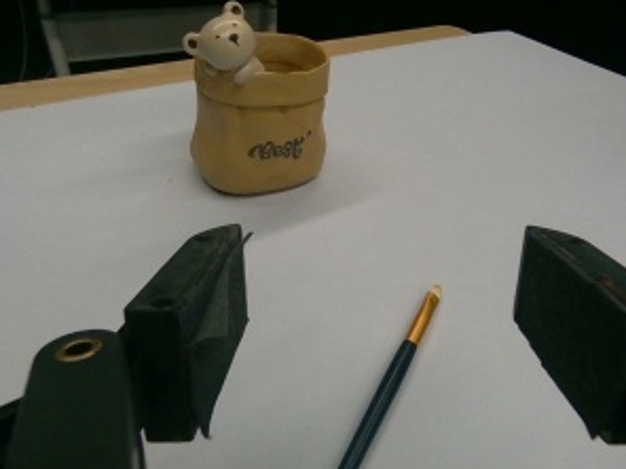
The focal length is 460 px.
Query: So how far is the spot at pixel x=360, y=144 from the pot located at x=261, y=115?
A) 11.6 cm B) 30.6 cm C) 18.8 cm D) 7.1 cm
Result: A
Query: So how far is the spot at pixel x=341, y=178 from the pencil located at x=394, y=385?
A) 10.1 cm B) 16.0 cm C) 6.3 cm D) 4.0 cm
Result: B
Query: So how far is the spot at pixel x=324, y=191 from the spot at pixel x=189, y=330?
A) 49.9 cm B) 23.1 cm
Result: B
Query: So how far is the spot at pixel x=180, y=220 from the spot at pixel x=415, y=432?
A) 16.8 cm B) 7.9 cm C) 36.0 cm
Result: A
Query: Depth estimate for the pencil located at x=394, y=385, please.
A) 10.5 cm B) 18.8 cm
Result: B
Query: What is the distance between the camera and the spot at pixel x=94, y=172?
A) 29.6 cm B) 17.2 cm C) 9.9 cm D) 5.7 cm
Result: A
